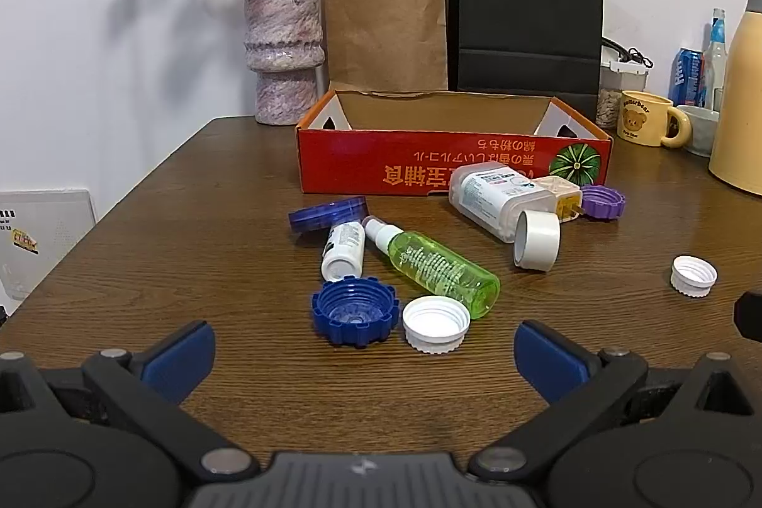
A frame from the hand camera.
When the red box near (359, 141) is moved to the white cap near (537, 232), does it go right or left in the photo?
right
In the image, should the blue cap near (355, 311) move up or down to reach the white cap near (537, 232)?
up
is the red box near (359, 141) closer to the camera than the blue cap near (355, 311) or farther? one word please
farther
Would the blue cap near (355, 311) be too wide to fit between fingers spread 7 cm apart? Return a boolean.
False
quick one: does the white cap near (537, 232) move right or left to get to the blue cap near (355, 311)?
left
